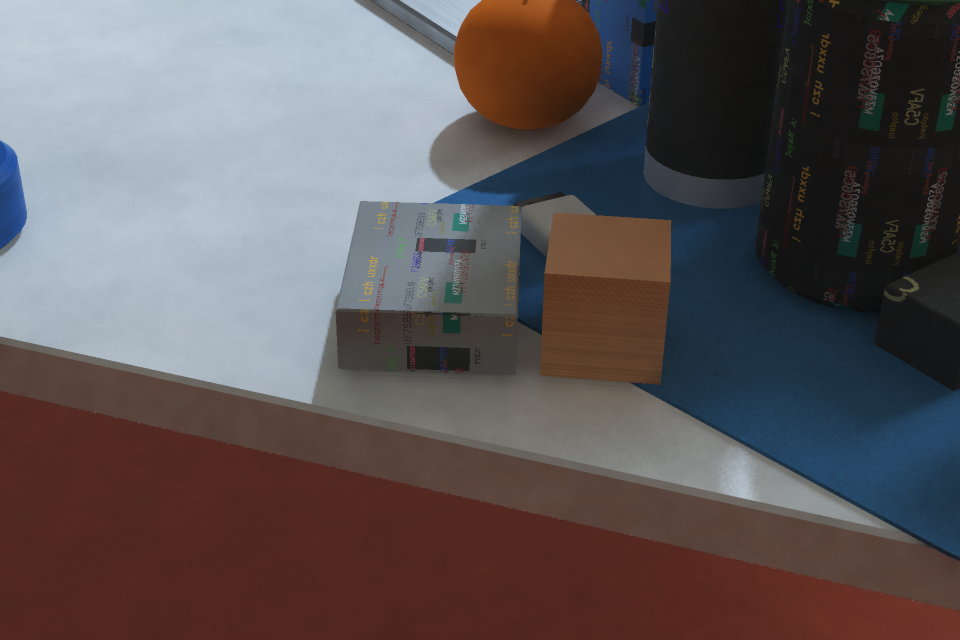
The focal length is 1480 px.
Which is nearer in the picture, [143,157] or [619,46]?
[143,157]

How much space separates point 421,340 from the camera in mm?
558

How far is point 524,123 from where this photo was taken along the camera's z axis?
2.379ft

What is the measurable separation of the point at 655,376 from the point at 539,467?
6.3cm

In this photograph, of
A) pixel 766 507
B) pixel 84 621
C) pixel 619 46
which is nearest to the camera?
pixel 766 507

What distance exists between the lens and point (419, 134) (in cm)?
74.1

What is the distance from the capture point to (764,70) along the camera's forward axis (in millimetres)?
643

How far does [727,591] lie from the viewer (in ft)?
4.500

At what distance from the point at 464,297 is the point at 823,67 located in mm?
160

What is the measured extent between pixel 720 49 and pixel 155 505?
976 mm

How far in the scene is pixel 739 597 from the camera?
136.5cm

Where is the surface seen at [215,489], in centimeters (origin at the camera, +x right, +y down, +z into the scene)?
(-26.5, 17.0, 148.4)

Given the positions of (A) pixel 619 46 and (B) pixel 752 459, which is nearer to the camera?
(B) pixel 752 459

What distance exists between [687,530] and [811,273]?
13.5 centimetres

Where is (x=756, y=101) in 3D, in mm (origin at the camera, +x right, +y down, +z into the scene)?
(121, -96, 650)

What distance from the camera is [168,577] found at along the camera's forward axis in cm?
137.7

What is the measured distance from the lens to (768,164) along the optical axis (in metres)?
0.609

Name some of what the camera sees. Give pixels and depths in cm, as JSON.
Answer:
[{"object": "cube", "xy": [606, 298], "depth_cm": 54.4}]
